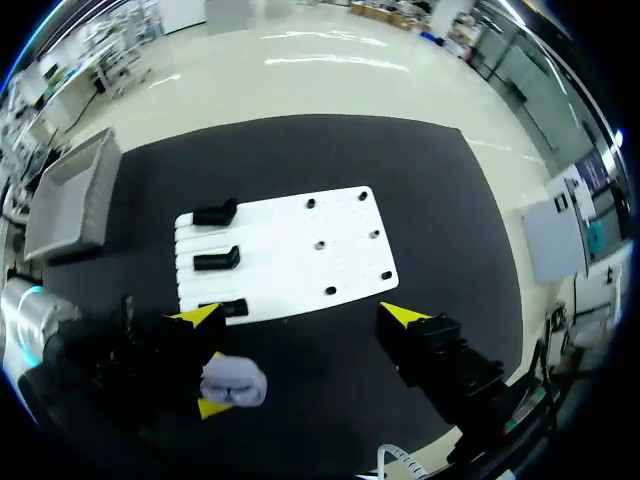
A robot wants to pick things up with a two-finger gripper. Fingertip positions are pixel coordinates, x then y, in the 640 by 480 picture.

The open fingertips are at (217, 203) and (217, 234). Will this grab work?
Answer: Yes

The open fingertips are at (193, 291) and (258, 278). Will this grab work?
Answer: No

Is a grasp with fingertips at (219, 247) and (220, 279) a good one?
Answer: Yes

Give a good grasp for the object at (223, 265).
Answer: [[219, 247], [222, 278]]

